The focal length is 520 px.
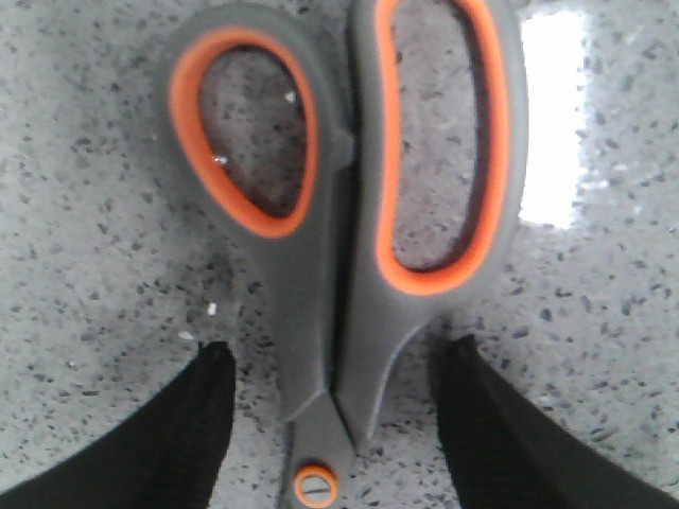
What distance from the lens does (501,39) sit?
0.337 feet

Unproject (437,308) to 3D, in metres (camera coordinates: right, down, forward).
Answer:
(0.021, 0.016, 0.112)

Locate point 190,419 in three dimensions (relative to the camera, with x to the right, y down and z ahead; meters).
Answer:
(-0.024, 0.029, 0.083)

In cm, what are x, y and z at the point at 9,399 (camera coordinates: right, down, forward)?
(-9.0, 4.5, 14.3)

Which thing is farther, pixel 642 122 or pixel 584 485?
pixel 642 122

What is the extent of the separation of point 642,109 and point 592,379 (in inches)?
2.37

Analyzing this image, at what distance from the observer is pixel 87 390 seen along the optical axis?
0.457ft

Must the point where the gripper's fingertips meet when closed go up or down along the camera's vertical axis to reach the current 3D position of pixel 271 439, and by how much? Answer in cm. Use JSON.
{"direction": "down", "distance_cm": 2.0}

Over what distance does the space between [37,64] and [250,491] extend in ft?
0.39

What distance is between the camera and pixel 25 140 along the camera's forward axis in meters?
0.13

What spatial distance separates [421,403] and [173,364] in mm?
63

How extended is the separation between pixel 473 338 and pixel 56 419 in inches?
4.43

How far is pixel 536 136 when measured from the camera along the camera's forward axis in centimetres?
11.2

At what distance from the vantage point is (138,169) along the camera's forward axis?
4.93 inches

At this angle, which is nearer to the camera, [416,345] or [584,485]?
[584,485]

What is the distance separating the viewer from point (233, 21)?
0.11 m

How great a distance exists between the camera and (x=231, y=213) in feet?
0.38

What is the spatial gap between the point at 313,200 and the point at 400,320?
0.03m

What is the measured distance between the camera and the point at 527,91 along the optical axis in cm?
10.4

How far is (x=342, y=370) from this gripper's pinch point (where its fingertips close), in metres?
0.003

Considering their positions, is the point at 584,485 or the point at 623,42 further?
the point at 623,42

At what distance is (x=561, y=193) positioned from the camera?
0.11 m

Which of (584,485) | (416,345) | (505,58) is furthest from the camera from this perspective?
(416,345)

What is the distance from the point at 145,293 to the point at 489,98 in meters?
0.09

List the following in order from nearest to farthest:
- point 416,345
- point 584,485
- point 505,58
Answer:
point 584,485 → point 505,58 → point 416,345

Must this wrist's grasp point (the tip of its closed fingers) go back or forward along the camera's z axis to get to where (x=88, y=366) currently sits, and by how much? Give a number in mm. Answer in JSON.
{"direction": "forward", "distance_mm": 22}

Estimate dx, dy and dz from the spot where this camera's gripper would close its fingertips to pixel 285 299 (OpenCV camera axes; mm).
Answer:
(-12, -18, 1)
